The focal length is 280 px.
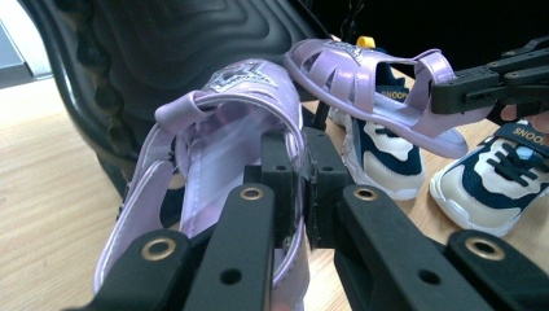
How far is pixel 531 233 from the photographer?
1.066 ft

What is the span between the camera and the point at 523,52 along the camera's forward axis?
0.21m

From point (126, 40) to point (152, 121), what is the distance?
0.08 m

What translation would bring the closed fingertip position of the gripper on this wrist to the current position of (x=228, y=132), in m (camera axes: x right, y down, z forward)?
(-0.027, -0.006, 0.031)

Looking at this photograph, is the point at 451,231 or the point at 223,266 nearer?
the point at 223,266

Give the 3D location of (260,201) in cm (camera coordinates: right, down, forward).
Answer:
(-0.4, 1.2, 7.4)

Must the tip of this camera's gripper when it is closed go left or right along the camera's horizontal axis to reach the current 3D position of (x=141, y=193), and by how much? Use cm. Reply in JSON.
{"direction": "left", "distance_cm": 5.7}

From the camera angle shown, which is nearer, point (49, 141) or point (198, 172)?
point (198, 172)

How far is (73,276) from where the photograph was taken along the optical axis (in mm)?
233

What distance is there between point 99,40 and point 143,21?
0.12 metres

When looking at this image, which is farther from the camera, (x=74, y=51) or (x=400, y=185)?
(x=400, y=185)

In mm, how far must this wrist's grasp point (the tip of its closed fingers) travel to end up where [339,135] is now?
310

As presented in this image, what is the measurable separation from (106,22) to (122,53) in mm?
30

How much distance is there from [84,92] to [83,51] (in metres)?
0.07

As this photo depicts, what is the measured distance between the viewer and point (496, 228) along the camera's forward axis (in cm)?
29.6

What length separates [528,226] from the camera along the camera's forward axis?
13.09 inches

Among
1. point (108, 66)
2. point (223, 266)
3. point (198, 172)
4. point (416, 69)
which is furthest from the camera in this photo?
point (416, 69)

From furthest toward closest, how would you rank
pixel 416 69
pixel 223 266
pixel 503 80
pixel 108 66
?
pixel 416 69
pixel 503 80
pixel 108 66
pixel 223 266

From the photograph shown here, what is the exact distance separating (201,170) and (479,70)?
0.681 feet

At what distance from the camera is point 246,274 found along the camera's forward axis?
0.05 metres

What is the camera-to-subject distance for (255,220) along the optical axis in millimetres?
66

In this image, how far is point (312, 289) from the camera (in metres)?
0.25

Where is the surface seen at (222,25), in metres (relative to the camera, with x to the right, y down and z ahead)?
(-0.053, -0.132, 0.283)

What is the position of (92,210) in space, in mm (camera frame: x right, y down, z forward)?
(-179, 54, 275)

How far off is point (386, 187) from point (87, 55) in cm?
28.6

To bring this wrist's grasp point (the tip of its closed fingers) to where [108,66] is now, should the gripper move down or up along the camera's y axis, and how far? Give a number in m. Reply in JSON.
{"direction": "up", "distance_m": 0.044}

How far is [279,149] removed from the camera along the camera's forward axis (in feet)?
0.32
